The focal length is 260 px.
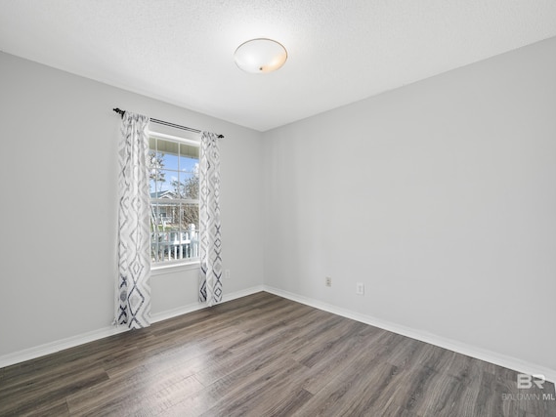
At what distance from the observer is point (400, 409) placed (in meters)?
1.71

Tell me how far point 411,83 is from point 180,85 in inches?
94.8

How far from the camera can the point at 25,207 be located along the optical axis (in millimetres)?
2192

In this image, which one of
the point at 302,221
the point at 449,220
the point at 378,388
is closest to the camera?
the point at 378,388

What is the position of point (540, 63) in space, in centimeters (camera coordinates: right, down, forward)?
(203, -112, 210)

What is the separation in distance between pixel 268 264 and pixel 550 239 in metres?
3.16

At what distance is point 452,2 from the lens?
67.8 inches

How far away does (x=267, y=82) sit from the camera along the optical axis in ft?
8.91

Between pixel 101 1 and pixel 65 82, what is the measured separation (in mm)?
1176

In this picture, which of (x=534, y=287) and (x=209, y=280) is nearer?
(x=534, y=287)

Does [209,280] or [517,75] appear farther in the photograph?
[209,280]

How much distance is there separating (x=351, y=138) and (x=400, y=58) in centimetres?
103

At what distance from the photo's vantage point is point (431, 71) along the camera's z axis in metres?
2.53

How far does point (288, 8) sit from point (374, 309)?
2935 millimetres

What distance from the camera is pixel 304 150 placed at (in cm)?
373

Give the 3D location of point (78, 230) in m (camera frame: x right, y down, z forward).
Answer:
(-1.93, 0.22, 2.47)

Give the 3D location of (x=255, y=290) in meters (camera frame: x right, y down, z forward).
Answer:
(-0.36, 1.29, 4.13)

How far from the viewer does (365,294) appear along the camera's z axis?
3.07 metres

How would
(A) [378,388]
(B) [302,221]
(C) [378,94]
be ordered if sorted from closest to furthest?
(A) [378,388] < (C) [378,94] < (B) [302,221]

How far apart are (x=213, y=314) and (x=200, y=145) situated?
7.16 ft

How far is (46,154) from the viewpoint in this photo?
90.6 inches

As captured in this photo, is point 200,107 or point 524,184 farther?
point 200,107

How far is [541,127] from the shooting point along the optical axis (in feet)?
6.85
